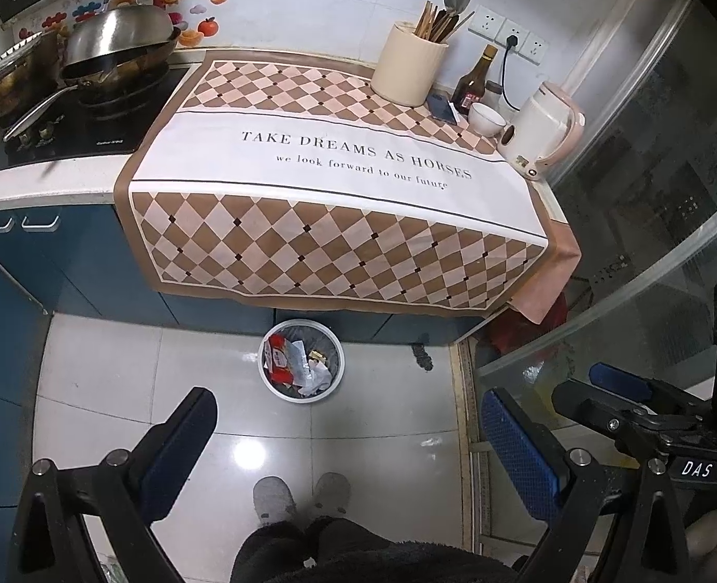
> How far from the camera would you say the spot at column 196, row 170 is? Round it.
The camera is 44 cm from the spot at column 196, row 170.
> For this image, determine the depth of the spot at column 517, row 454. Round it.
8 cm.
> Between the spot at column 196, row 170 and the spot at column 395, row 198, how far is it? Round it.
Roughly 34 cm in a straight line.
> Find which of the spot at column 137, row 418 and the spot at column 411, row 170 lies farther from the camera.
the spot at column 137, row 418
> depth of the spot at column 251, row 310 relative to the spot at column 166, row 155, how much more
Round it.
It's 42 cm deeper.
